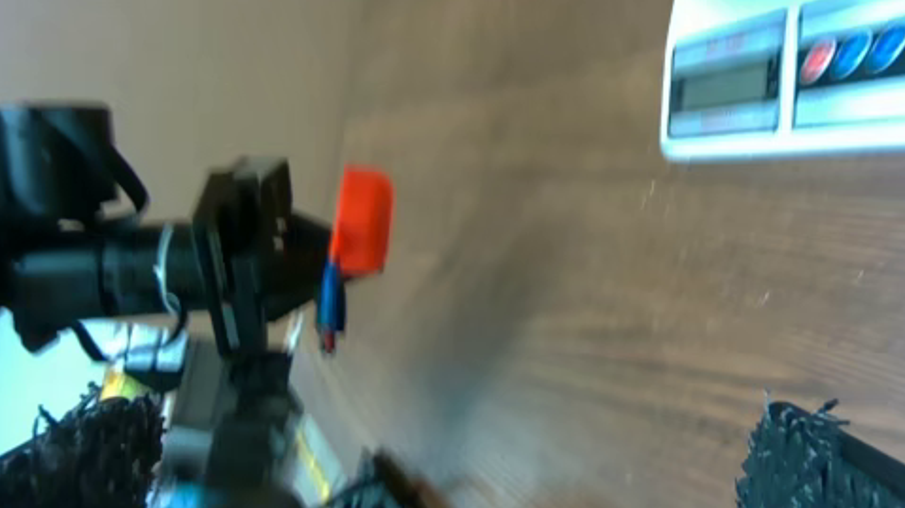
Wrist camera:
which direction should the robot hand go, and how much, to face the scale at pixel column 839, row 40 straight on
(Unit: inches) Answer in JSON. Count right and down as positive. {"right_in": 6.2, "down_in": -1.1}
By how much should the gripper move forward to bring its tips level with the scale at pixel column 839, row 40? (Unit: inches) Answer in JSON. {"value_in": 7.4}
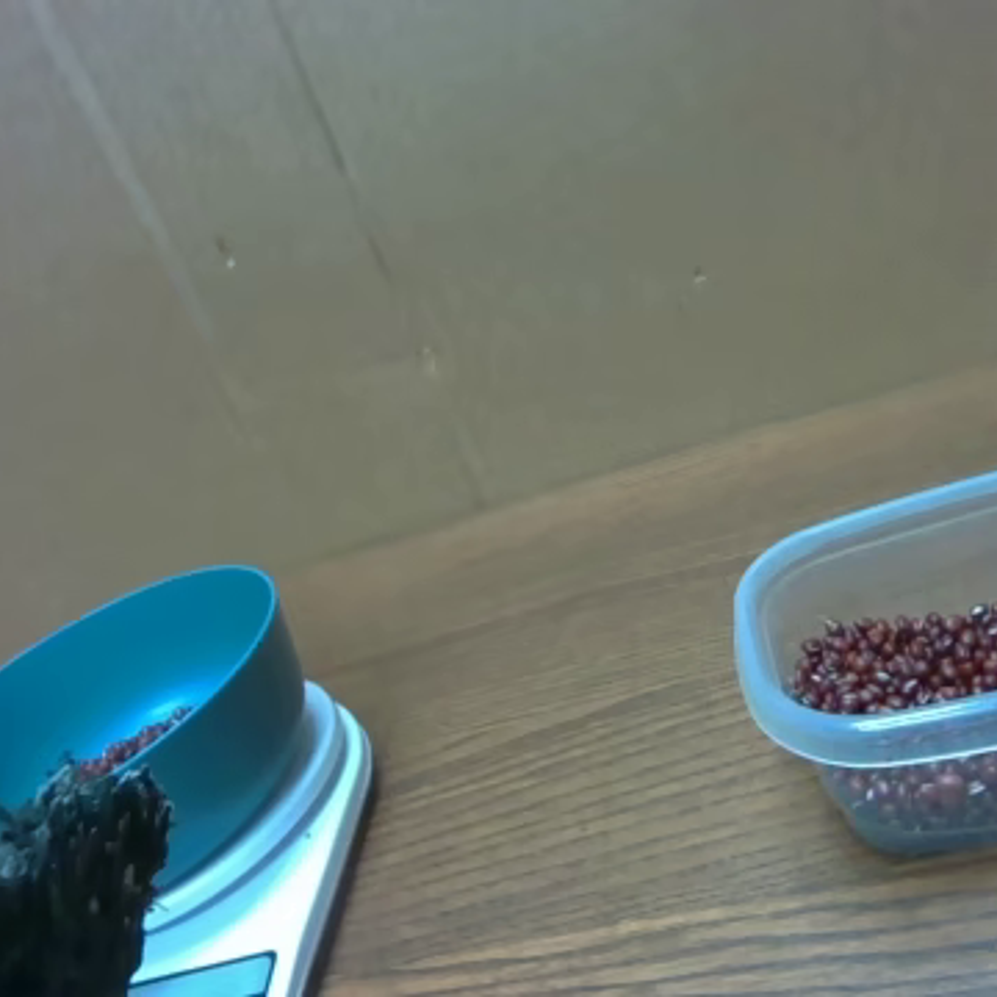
which direction should the robot hand go, and how much, to face the scale at pixel column 239, row 923 straight on
(Unit: inches) Answer in JSON. Count right and down as positive. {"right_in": -5.4, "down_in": 8.4}
By how much should the gripper move forward to bring its tips level with the scale at pixel column 239, row 923? (Unit: inches) Answer in JSON. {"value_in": 6.5}
